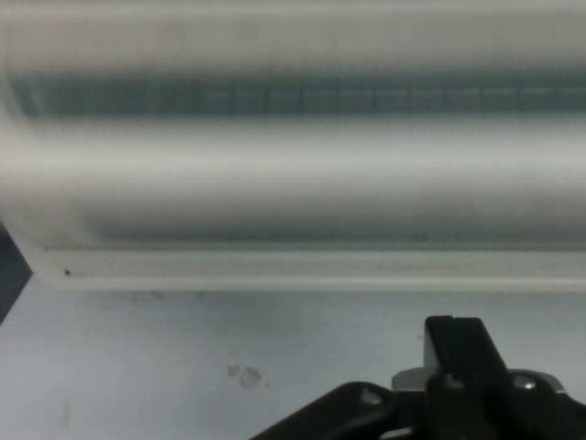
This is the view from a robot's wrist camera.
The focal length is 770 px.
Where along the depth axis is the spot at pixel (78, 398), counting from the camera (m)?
0.417 metres
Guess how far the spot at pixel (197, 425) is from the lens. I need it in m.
0.397 metres
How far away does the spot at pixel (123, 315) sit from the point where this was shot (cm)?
45.1 centimetres
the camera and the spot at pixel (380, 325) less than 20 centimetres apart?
no
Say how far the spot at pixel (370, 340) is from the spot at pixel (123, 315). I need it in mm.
143 millimetres
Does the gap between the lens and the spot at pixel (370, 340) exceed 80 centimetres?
no
